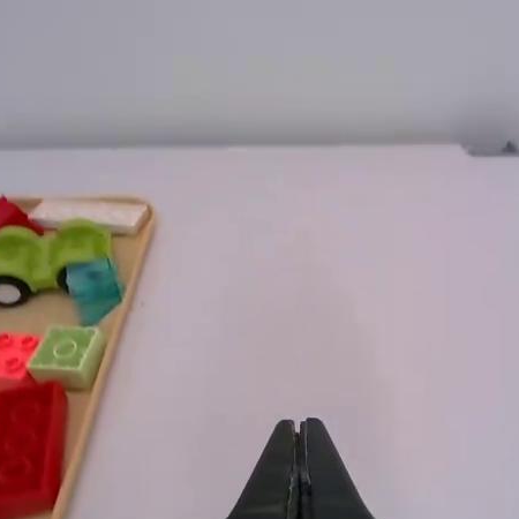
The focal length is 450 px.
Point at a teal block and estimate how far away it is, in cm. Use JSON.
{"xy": [93, 288], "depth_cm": 31.0}
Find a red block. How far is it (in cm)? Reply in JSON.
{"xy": [20, 452], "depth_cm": 22.3}
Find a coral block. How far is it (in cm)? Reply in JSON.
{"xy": [5, 361], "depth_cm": 26.3}
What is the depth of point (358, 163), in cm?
49.2
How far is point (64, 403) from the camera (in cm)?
25.6
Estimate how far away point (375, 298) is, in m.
0.338
